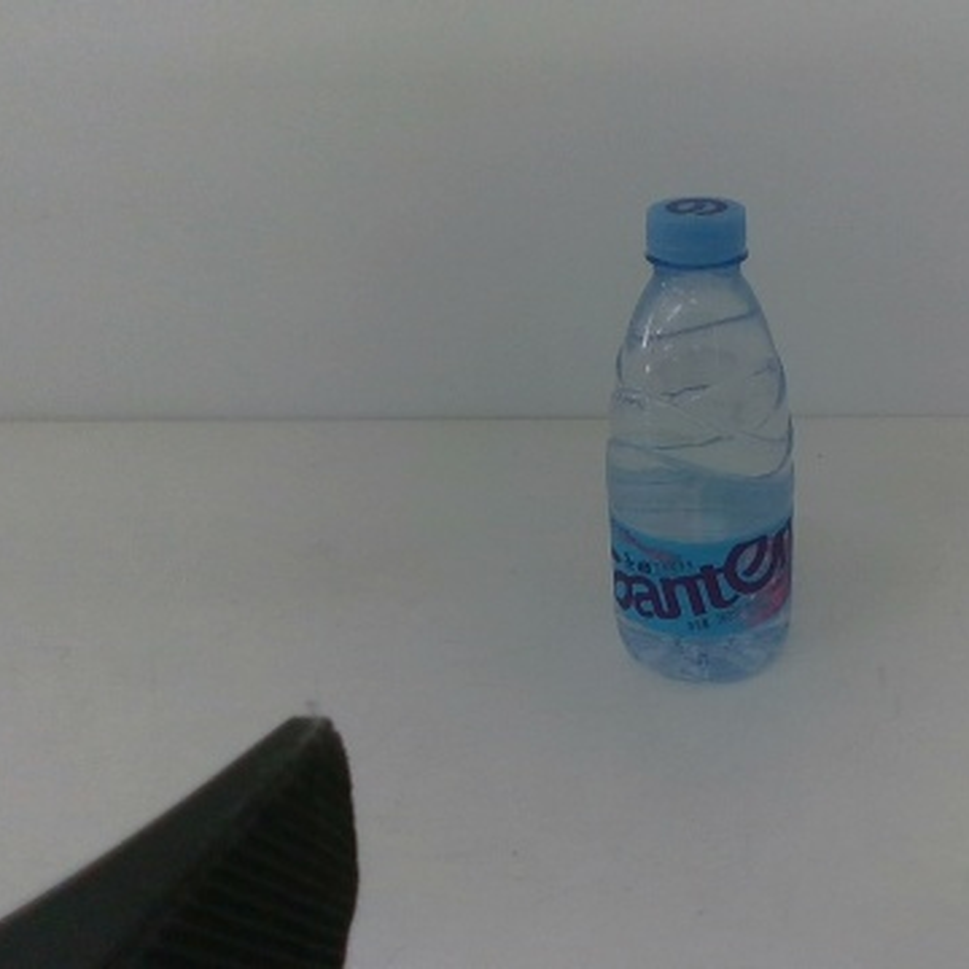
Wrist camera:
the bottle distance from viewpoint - 40.1 centimeters
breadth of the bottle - 6.3 centimeters
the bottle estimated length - 16.7 centimeters
